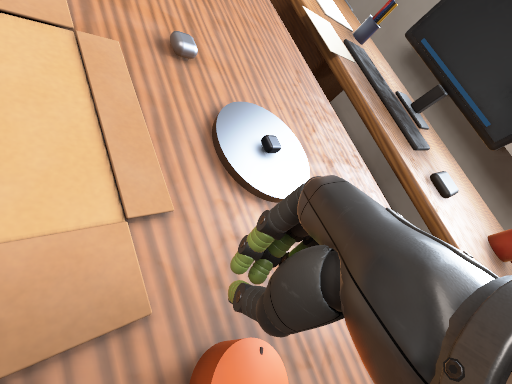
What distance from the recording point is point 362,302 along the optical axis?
7.5 cm

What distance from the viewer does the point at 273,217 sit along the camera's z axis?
0.163 metres

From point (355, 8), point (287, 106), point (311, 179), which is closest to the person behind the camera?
point (311, 179)

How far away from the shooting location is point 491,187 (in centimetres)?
188.3

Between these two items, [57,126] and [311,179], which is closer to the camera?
[311,179]

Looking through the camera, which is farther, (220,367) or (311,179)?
(220,367)

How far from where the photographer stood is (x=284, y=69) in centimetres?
54.7

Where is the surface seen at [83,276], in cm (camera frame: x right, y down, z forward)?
(-11.8, 5.8, 17.8)

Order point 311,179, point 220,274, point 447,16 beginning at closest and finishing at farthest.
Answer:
point 311,179, point 220,274, point 447,16

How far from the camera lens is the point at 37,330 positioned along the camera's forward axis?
0.154 metres

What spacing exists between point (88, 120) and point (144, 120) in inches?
1.96

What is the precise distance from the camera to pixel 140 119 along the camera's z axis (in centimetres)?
26.6

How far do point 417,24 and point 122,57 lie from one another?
50.60 inches

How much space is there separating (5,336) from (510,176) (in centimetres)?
253.0

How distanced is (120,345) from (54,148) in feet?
0.520

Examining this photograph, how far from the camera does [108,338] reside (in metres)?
0.177

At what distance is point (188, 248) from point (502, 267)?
43.22 inches

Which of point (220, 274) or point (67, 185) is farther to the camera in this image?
point (220, 274)

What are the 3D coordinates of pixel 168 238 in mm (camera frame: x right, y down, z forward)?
(-78, 42, 234)

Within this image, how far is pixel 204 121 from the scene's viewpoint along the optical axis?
0.332 meters

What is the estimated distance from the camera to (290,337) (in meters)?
0.258

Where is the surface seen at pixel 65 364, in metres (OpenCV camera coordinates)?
(-0.116, 0.105, 0.159)

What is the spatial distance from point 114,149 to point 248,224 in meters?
0.153
